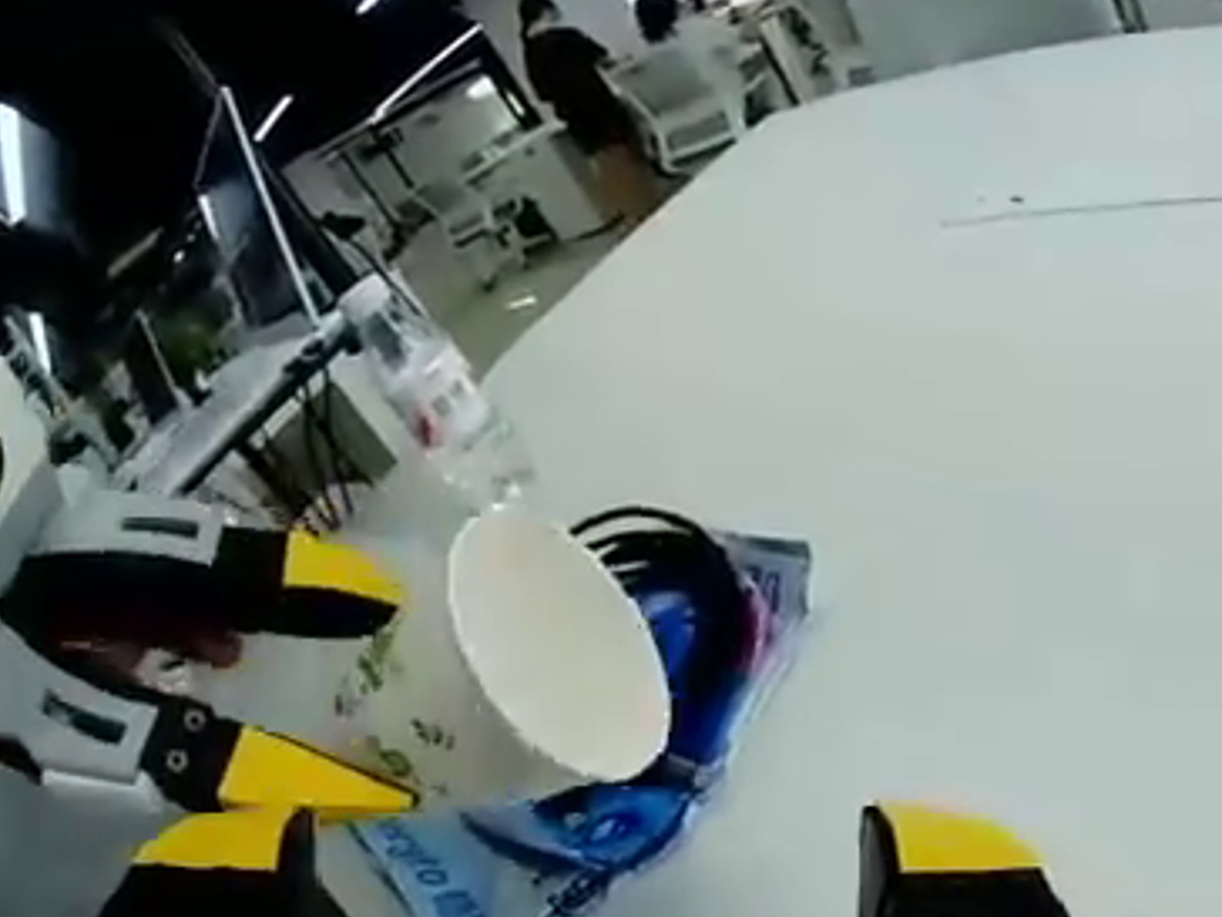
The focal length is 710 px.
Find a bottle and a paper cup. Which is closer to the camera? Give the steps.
Bottle: at (424, 381), depth ≈ 43.0 cm
Paper cup: at (515, 686), depth ≈ 14.8 cm
Comparison: 14.8 < 43.0
Answer: paper cup
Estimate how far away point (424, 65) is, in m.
4.505
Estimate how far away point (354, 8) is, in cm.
398.7
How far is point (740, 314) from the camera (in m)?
0.516
